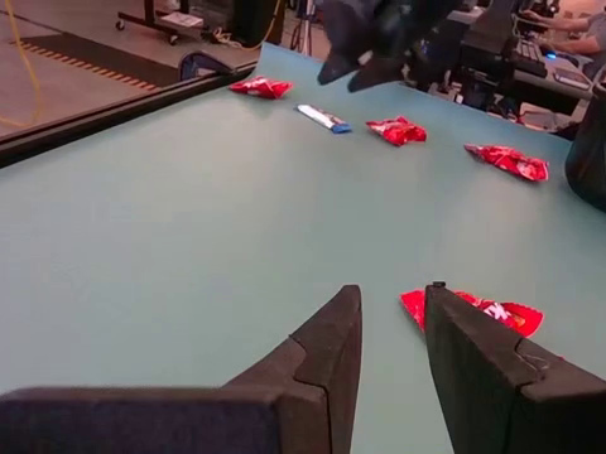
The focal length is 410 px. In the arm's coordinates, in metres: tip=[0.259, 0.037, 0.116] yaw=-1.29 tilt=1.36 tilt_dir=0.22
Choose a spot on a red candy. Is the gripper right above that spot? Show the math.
Red candy: pixel (519, 317)
Spot straight below the gripper: below the image
Offset right in the image ≈ 0.133 m
Offset up in the image ≈ 0.129 m
Image right, in the arm's axes = (cos(yaw), sin(yaw)) = (cos(-1.29), sin(-1.29)) = (0.277, -0.961)
Image up, in the arm's axes = (-sin(yaw), cos(yaw)) = (0.961, 0.277)
Move = offset right * image right + offset up * image up = 0.133 * (0.277, -0.961) + 0.129 * (0.961, 0.277) = (0.161, -0.092) m
Goal = tip + move = (0.259, 0.037) + (0.161, -0.092) = (0.420, -0.055) m
Distance to move = sqrt(0.161^2 + (-0.092)^2) = 0.185 m
Lined up (within 0.02 m)? 0.185 >= 0.02, so no
